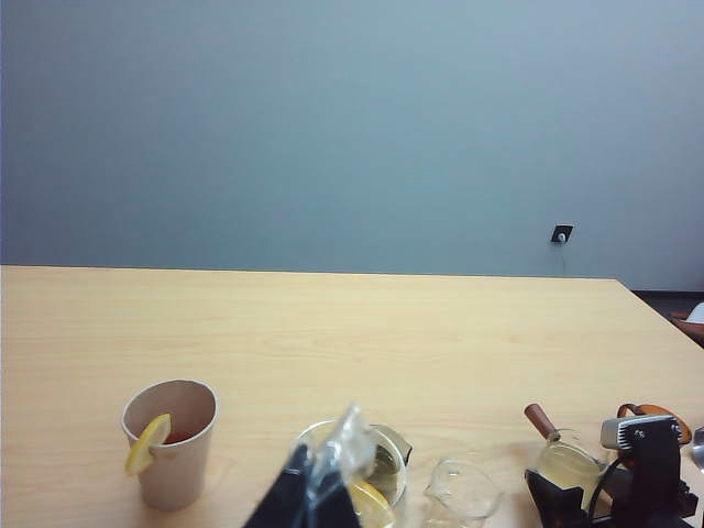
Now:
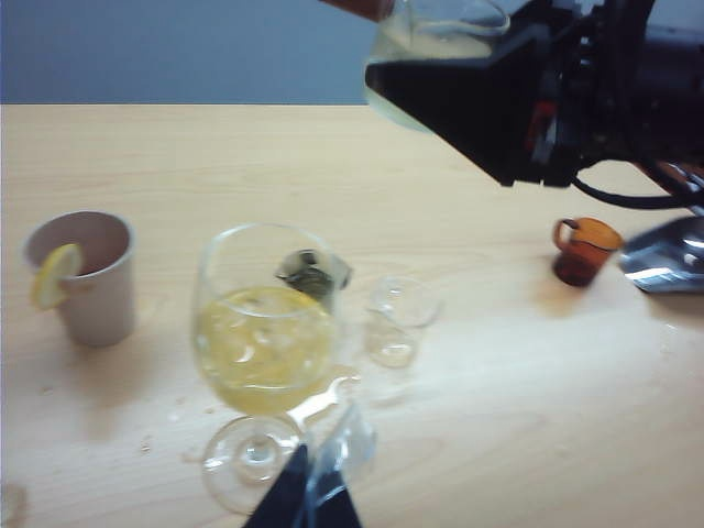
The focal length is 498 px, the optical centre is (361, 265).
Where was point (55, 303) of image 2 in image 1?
[141, 469]
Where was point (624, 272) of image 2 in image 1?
[697, 465]
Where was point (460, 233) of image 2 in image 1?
[521, 411]
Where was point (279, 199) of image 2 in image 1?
[344, 365]
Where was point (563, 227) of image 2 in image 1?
[629, 412]
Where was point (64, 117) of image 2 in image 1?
[165, 280]
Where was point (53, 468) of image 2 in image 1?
out of view
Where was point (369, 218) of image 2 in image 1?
[429, 389]
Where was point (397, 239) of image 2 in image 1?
[457, 413]
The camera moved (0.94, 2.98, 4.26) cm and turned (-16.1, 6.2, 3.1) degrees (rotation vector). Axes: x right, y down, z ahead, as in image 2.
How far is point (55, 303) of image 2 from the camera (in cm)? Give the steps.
In image 1: (141, 469)
Lens distortion: small
Corrected for the turn = (141, 469) rotated by (16.1, -6.2, -3.1) degrees = (100, 338)
Shift in x = 100 - 55 = 45 px
Pixels from centre = 100 - 361 = -261 px
Depth = (focal length * move right - pixels from centre * move ahead) / shift = (498 * 0.94 - (-261) * 4.26) / 45 = (468.12 - (-1111.86)) / 45 = 1579.98 / 45 = 35.1 cm
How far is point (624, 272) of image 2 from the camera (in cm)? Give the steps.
In image 1: (697, 465)
Lens distortion: small
Corrected for the turn = (697, 465) rotated by (16.1, -6.2, -3.1) degrees = (612, 294)
Shift in y = 294 - 272 = 22 px
Pixels from centre = 294 - 265 = 29 px
Depth = (focal length * move down - pixels from centre * move ahead) / shift = (498 * 2.98 - 29 * 4.26) / 22 = (1484.04 - 123.54) / 22 = 1360.5 / 22 = 61.8 cm
